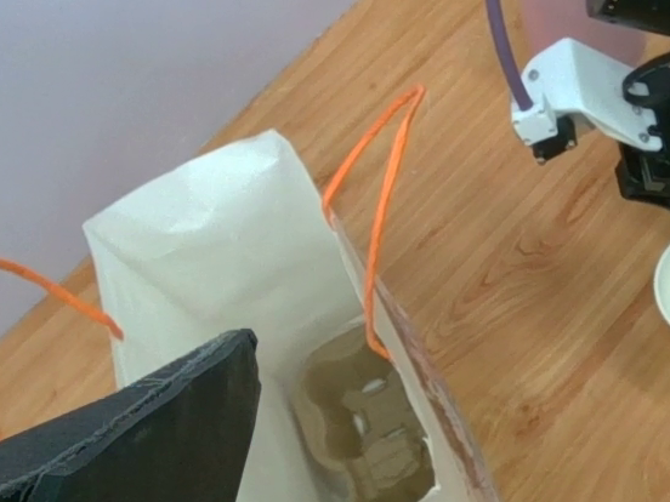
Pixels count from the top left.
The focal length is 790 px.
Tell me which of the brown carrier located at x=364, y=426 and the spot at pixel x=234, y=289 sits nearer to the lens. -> the spot at pixel x=234, y=289
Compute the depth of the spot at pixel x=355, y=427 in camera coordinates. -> 23 inches
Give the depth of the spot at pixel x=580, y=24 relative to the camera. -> 24 inches
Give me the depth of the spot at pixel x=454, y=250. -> 26 inches
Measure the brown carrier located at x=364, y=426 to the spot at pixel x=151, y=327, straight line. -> 9 inches
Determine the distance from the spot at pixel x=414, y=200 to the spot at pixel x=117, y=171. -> 11 inches
